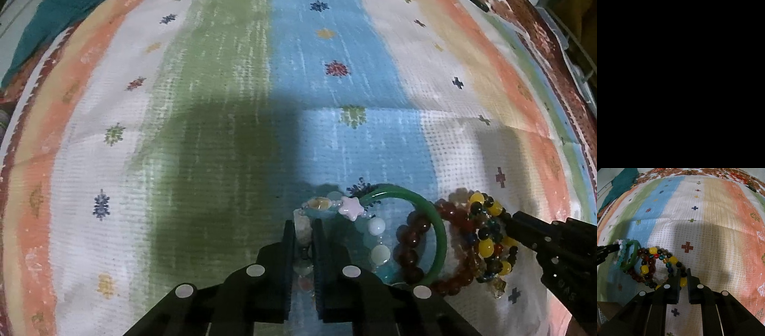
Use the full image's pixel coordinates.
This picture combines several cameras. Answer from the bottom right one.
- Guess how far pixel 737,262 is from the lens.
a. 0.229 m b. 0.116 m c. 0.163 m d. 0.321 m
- b
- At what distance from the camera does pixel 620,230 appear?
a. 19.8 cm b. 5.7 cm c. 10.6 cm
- a
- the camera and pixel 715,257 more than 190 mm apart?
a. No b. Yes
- a
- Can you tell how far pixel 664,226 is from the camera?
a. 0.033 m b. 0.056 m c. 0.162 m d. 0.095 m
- c
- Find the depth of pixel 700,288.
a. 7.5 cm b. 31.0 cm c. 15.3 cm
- a
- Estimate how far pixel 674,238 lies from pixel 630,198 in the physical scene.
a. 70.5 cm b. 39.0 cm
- b
